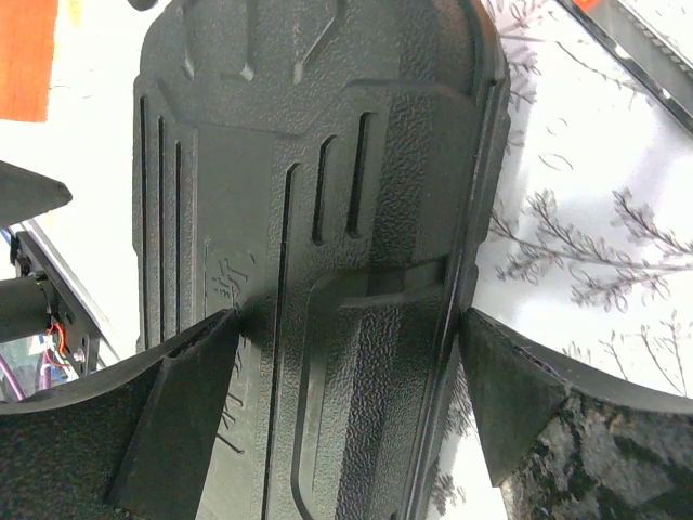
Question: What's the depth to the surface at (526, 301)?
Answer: 15.1 cm.

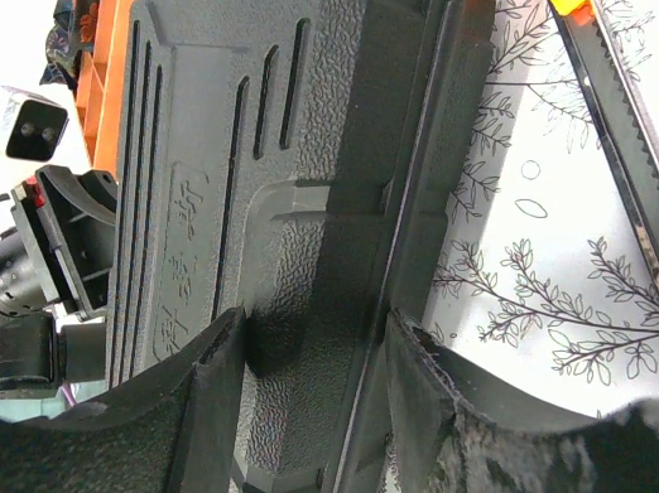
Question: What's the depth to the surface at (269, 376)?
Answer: 13.4 cm.

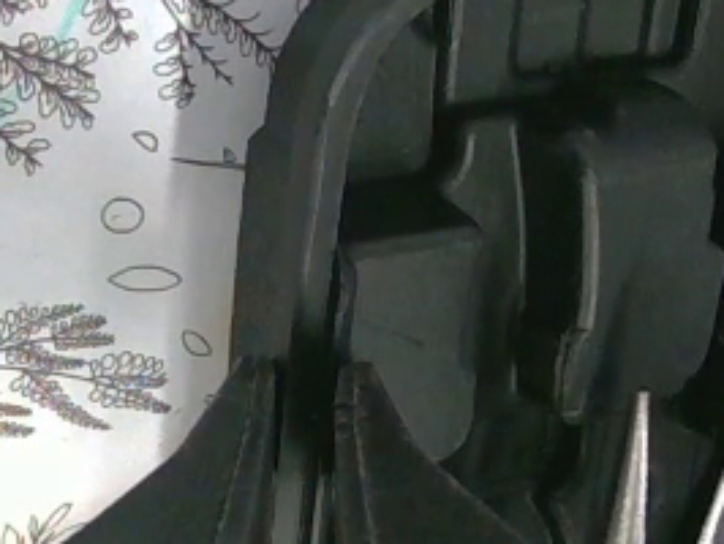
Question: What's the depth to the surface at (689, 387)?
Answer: 21.0 cm.

